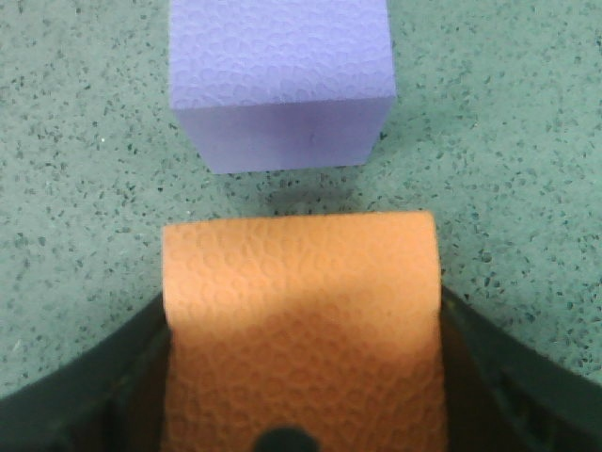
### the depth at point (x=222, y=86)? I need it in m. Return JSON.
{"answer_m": 0.121}

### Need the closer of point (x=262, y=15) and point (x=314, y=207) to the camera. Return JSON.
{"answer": "point (x=262, y=15)"}

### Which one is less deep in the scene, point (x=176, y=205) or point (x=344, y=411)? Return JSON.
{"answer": "point (x=344, y=411)"}

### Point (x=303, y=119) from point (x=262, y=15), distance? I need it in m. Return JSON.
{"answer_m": 0.029}

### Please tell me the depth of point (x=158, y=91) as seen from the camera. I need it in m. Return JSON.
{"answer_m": 0.185}

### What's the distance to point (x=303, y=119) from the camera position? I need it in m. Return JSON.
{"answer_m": 0.130}

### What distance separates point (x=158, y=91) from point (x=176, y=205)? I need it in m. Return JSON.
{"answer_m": 0.048}

